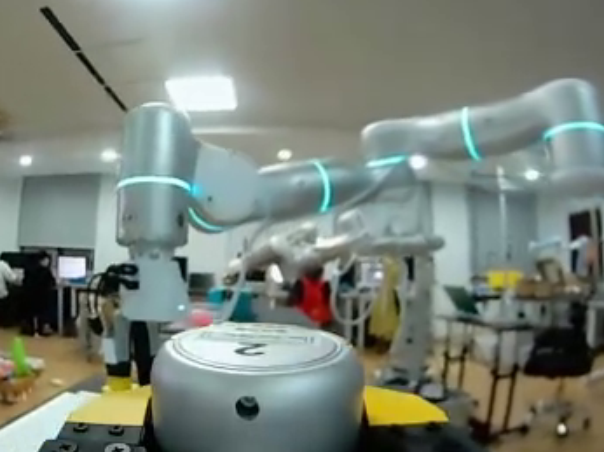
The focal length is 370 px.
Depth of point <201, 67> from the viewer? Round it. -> approximately 9 ft
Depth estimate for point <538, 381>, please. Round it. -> approximately 8 ft
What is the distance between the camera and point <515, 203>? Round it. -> approximately 15 ft
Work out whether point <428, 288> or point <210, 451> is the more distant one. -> point <428, 288>
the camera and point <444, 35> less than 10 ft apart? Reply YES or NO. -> YES
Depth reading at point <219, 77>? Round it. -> approximately 10 ft
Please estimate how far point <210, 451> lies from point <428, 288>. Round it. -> approximately 8 ft
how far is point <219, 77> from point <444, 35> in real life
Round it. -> approximately 6 ft
